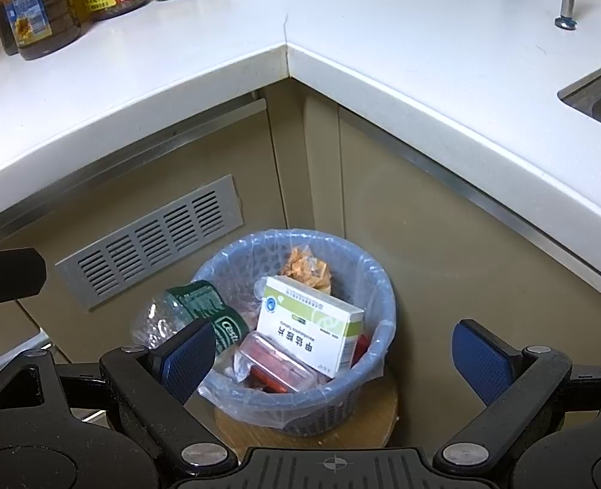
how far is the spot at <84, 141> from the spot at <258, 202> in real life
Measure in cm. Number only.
24.5
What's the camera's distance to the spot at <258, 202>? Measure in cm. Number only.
55.4
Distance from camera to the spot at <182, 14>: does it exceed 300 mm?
yes
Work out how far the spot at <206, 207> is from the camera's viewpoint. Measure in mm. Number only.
509
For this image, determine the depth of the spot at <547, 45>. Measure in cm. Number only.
39.3
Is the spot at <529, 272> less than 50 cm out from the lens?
yes
